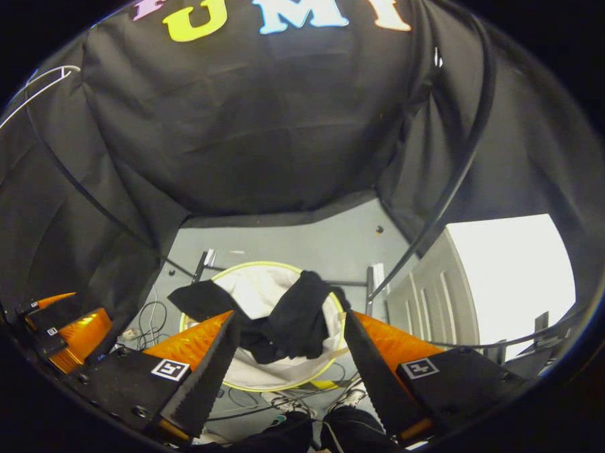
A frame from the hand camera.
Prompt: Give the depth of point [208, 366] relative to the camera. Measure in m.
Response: 0.073 m

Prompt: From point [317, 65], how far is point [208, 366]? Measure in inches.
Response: 36.6 in

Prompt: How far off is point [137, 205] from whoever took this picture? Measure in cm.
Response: 86.1 cm

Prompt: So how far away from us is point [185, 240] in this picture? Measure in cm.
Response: 104.5 cm

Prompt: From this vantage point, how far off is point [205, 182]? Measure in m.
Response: 0.960 m

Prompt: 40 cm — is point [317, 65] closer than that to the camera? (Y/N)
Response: N

